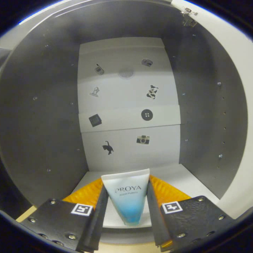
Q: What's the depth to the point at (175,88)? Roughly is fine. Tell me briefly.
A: 358 mm from the camera.
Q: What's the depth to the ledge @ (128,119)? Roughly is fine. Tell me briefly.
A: 363 mm from the camera.
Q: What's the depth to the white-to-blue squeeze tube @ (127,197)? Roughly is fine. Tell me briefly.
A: 104 mm from the camera.
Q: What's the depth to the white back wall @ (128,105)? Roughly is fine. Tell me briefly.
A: 362 mm from the camera.
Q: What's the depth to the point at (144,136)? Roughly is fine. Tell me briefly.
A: 365 mm from the camera.
